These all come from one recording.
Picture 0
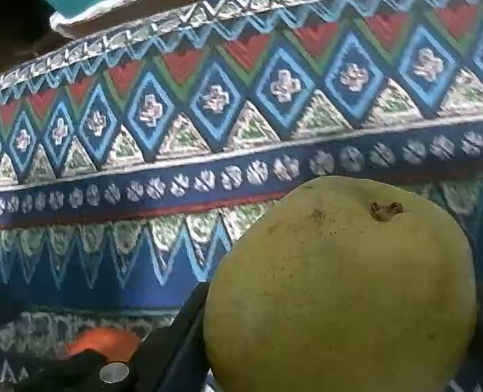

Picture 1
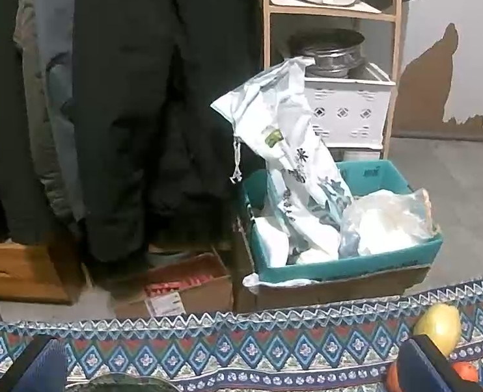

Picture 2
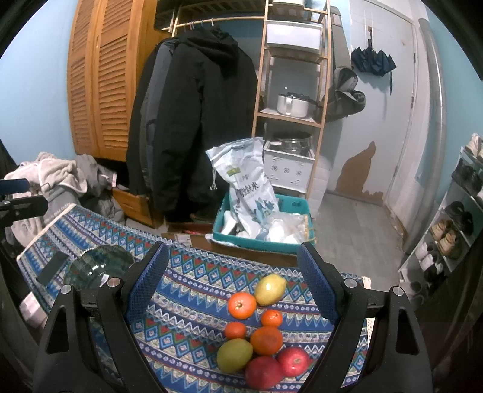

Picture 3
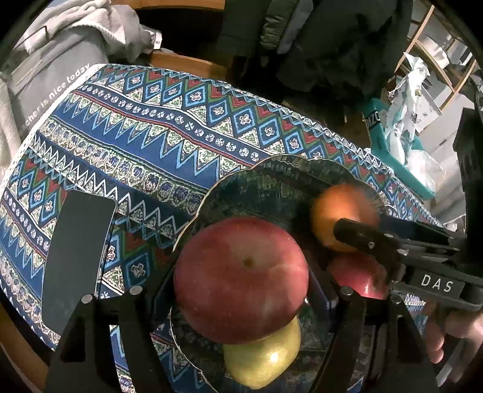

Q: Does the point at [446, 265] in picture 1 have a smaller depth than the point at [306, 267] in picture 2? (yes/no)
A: no
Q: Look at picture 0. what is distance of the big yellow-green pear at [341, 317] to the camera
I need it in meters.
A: 0.081 m
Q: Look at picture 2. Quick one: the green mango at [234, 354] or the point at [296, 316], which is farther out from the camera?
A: the point at [296, 316]
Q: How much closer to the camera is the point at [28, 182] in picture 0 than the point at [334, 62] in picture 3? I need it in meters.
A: 0.093 m
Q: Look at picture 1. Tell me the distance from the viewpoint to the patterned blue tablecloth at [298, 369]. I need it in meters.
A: 0.456 m
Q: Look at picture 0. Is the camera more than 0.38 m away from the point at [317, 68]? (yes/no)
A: no
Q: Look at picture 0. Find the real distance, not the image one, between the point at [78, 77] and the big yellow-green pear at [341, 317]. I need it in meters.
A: 0.222 m
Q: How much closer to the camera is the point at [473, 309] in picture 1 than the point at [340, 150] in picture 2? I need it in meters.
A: 0.845 m
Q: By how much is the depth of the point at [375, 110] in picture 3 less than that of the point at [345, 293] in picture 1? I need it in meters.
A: 0.312 m
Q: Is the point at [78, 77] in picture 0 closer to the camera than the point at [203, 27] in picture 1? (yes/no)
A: yes
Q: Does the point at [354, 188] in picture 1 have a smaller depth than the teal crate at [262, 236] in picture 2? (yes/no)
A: no
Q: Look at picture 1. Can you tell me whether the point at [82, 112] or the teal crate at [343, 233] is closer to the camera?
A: the point at [82, 112]
